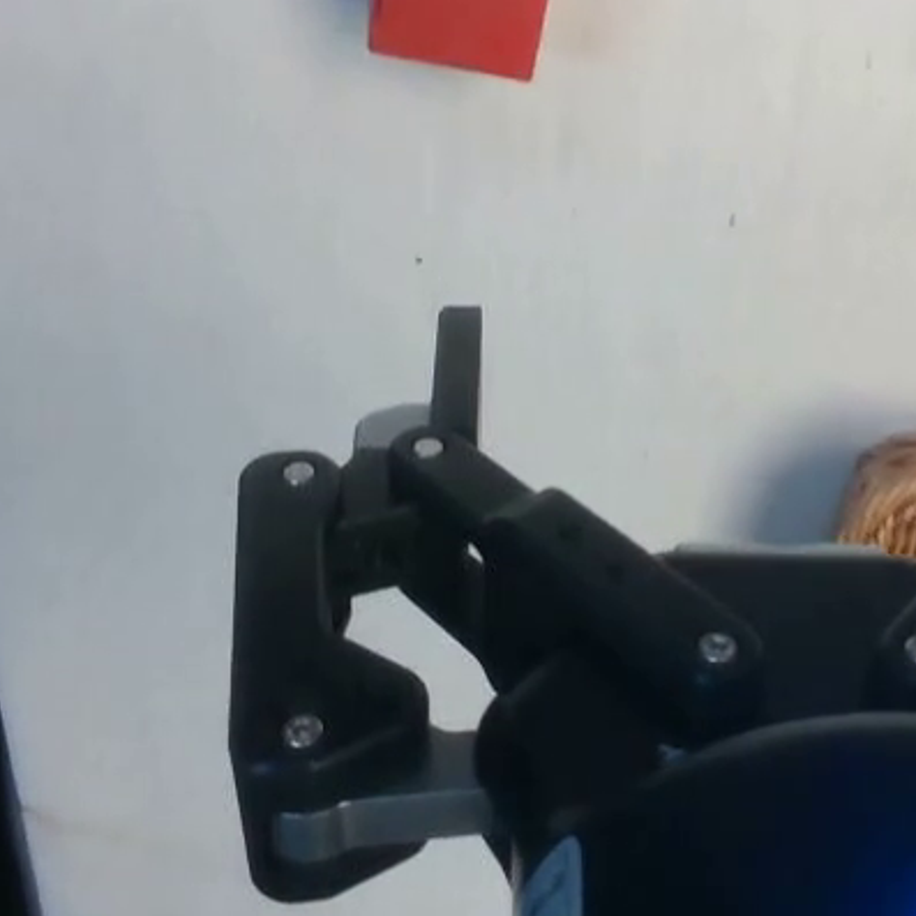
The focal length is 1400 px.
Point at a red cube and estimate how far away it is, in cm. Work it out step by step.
Pixel: (458, 14)
Edges: (375, 3), (542, 22)
Size in the image = √((542 − 375)² + (22 − 3)²) = 168 px
True size ≈ 4.8 cm
Distance = focal length × true size / size in the image = 1400 × 4.8 / 168 = 40.0 cm
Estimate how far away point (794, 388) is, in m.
0.555
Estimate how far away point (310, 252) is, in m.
0.501
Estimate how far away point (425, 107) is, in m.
0.471
